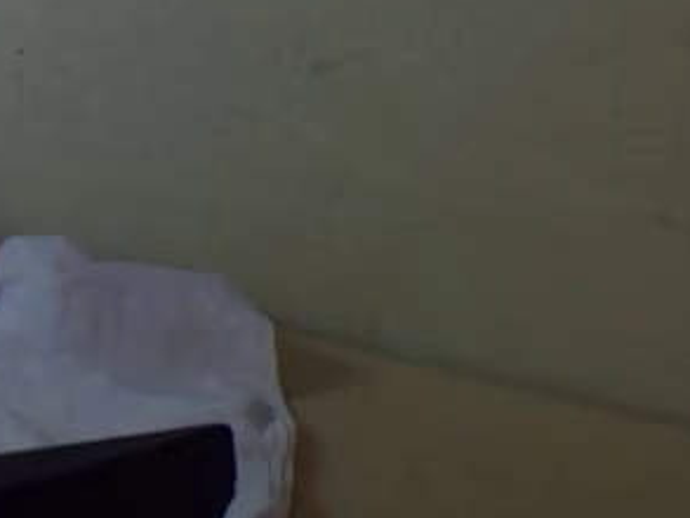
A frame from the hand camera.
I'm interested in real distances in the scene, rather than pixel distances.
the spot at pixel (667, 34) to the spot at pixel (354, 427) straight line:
0.332m
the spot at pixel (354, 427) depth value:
0.447m
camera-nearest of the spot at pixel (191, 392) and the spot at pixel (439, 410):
the spot at pixel (191, 392)
